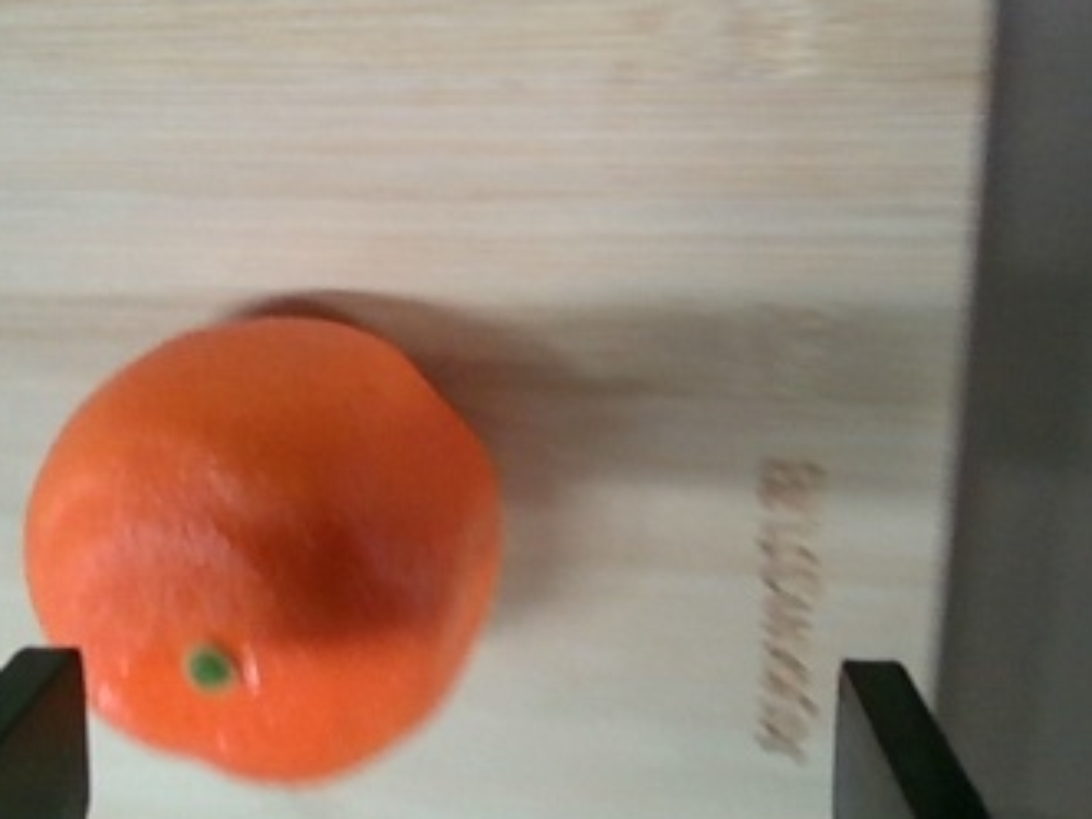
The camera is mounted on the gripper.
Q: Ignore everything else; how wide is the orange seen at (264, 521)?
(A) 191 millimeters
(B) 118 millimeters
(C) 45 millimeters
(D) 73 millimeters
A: (D) 73 millimeters
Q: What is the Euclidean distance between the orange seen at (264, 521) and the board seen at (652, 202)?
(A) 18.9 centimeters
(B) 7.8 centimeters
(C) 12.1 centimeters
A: (B) 7.8 centimeters
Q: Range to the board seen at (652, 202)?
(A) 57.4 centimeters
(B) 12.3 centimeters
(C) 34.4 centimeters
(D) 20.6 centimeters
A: (D) 20.6 centimeters
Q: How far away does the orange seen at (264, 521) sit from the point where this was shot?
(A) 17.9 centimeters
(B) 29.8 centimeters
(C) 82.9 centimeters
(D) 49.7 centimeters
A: (A) 17.9 centimeters
